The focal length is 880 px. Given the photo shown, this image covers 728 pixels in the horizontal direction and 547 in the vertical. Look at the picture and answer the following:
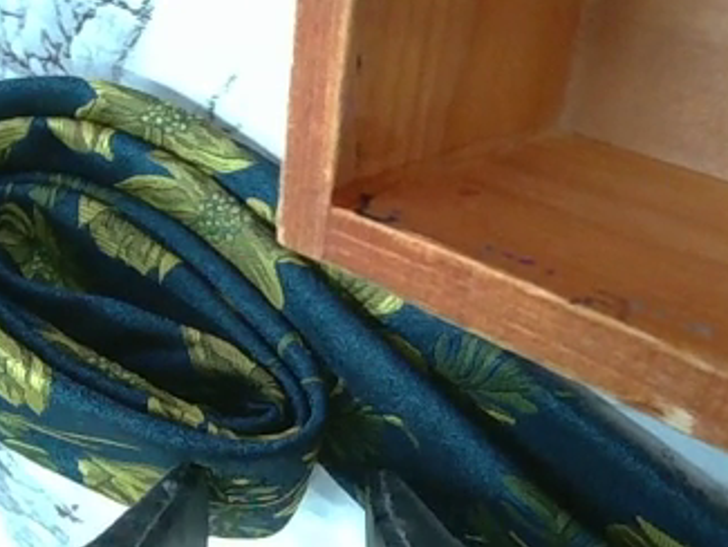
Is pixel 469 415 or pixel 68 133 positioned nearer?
pixel 469 415

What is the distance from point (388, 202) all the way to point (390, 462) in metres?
0.071

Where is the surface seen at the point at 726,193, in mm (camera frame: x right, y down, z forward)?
(41, -9, 102)

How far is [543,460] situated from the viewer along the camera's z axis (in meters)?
0.132

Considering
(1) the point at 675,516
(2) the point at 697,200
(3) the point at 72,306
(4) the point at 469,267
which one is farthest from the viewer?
(3) the point at 72,306

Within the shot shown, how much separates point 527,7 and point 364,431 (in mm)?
75

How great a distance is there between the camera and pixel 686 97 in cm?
10.6

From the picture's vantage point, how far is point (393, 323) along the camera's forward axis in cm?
14.2

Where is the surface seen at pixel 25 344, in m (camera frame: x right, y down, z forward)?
(-0.054, 0.011, 0.137)

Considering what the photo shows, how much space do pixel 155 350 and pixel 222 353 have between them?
0.012 metres

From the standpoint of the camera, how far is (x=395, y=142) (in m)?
0.089

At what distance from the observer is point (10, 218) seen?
0.527 ft

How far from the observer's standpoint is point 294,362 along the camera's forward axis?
0.484ft

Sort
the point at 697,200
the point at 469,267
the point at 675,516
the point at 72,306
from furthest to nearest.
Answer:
the point at 72,306 → the point at 675,516 → the point at 697,200 → the point at 469,267

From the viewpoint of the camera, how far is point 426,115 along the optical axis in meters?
0.092

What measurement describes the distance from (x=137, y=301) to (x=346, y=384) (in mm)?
45

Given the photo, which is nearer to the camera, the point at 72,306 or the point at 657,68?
the point at 657,68

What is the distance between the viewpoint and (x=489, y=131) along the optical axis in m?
0.104

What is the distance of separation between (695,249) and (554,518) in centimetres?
5.8

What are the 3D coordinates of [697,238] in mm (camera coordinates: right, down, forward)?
(32, -3, 87)

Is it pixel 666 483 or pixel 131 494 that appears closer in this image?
pixel 666 483

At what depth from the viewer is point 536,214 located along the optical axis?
0.088m
